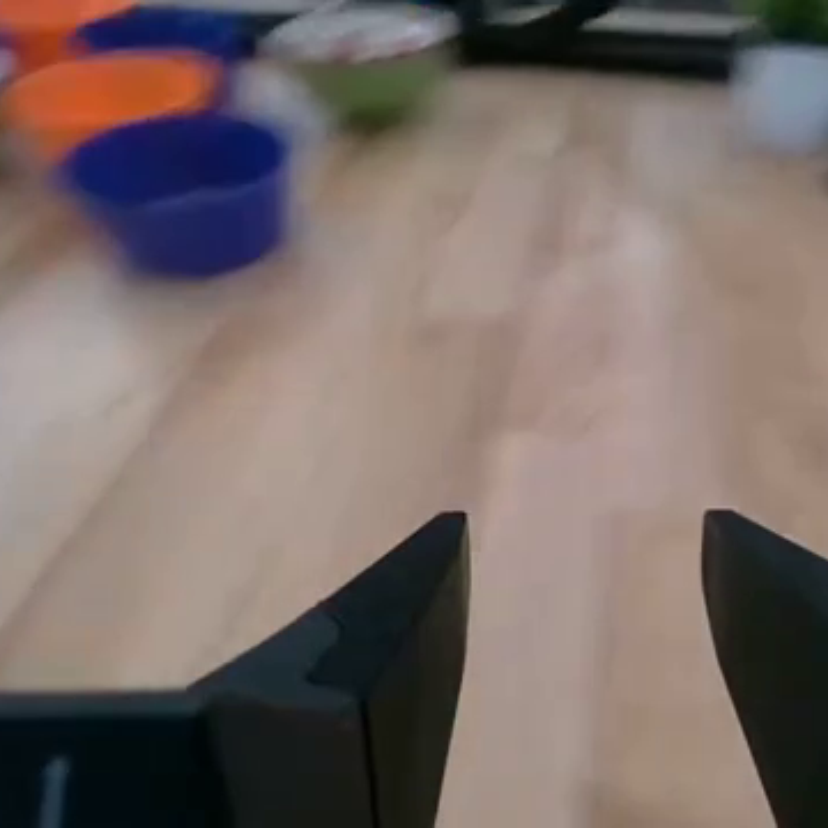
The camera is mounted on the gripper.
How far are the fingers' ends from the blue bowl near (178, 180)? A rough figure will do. 42 cm from the fingertips.
